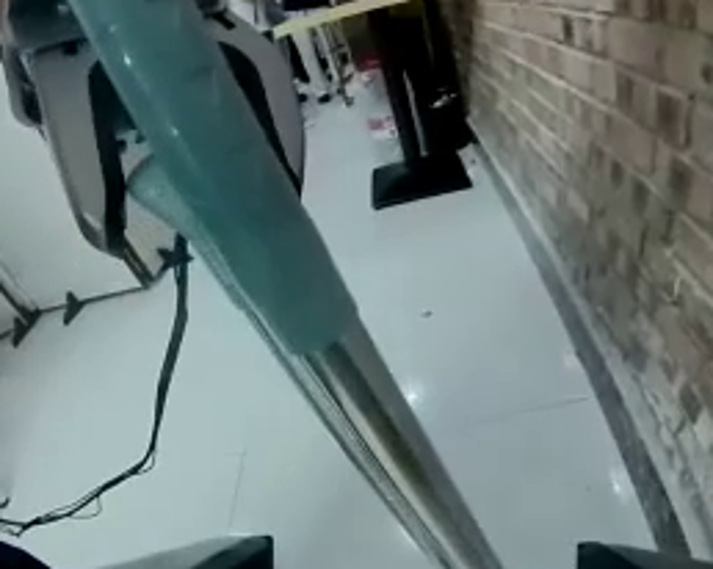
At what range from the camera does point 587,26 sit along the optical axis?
0.497 m

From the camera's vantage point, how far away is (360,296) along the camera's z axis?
124.8cm

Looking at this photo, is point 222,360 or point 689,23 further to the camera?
point 222,360

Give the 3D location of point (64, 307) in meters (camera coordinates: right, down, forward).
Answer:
(-1.530, 0.083, 2.012)

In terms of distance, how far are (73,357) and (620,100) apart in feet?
6.383

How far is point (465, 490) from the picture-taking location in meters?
0.684

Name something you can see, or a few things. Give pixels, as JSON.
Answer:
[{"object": "thin metal shaft", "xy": [407, 470]}]

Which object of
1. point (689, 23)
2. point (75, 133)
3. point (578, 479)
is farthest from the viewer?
point (578, 479)

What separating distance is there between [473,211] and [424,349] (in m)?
0.661

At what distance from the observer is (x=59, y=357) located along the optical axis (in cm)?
162.7

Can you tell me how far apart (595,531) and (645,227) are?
49.5 centimetres

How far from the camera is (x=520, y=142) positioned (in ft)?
3.410

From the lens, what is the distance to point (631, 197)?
1.612 ft

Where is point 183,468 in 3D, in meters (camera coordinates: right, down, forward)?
(-0.437, 0.438, 0.944)

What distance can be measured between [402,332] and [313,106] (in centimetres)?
308.4

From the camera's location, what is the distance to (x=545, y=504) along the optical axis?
60.8 centimetres

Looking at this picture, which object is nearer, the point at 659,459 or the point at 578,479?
the point at 659,459

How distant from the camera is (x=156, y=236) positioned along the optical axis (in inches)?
73.27
